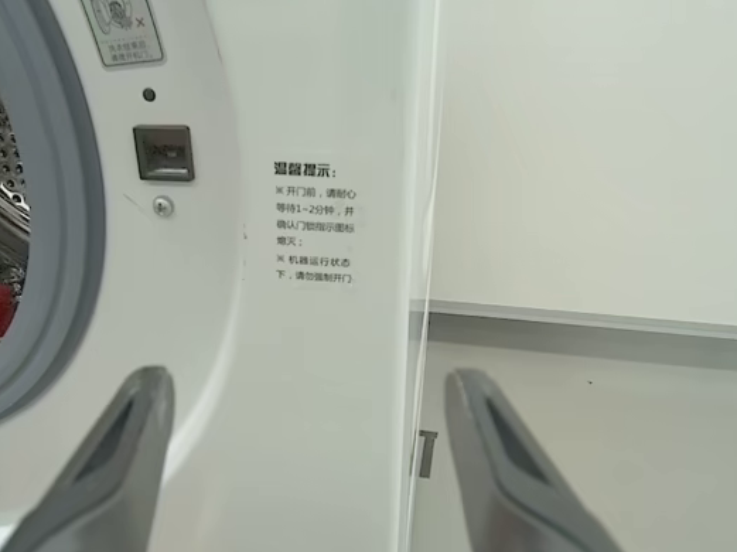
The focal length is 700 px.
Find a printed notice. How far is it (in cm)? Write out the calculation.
Pixel: (316, 200)
Opposite edges: (315, 287), (317, 163)
Apparent size = sqrt((317 - 315)^2 + (287 - 163)^2) = 124 px
Real size: about 4.5 cm
Depth = focal length * real size / apparent size = 700 * 4.5 / 124 = 25.4 cm
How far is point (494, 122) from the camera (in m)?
0.799
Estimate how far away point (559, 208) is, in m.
0.837
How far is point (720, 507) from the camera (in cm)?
72.8
